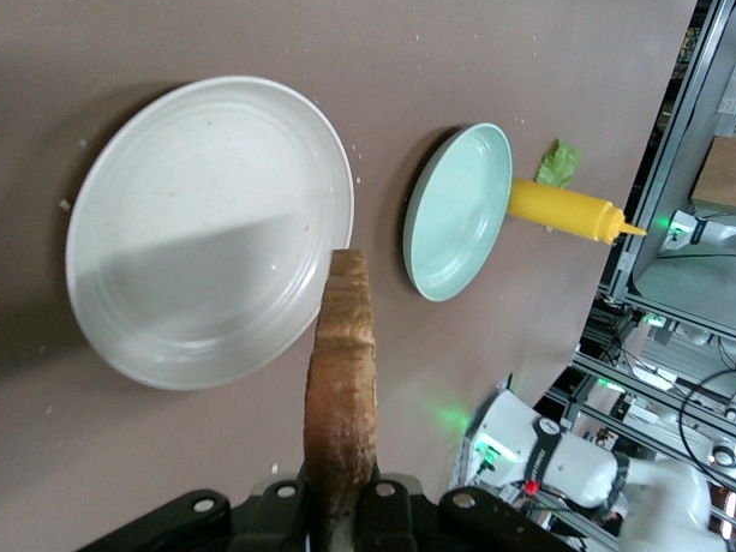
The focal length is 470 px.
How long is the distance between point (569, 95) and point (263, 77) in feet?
1.87

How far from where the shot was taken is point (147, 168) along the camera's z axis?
0.820 feet

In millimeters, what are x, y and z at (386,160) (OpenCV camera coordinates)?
(16, -104, 418)

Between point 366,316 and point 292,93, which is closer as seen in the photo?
point 366,316

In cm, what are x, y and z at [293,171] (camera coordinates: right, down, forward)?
(-5.3, -7.4, 33.1)

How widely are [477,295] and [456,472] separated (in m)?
0.46

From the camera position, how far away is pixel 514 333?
91.6 centimetres

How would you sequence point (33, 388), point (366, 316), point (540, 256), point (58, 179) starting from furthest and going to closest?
1. point (540, 256)
2. point (33, 388)
3. point (58, 179)
4. point (366, 316)

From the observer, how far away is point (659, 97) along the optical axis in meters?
1.20

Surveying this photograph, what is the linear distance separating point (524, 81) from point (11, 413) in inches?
23.23

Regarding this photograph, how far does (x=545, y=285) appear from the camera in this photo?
0.97m

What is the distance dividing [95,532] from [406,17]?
446mm

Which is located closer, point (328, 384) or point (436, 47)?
point (328, 384)

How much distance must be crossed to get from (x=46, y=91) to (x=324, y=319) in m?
0.18

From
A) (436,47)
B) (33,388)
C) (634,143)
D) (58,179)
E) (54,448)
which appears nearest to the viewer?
(58,179)

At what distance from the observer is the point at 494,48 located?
489 mm

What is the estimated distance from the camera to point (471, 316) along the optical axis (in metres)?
0.71

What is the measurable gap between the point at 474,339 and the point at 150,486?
536 mm

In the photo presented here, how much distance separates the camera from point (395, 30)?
1.211ft

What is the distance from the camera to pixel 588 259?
1217mm

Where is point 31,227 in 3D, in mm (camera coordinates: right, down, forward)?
(-164, -24, 227)

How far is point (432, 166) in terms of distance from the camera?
0.44m

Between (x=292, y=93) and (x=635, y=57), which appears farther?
(x=635, y=57)
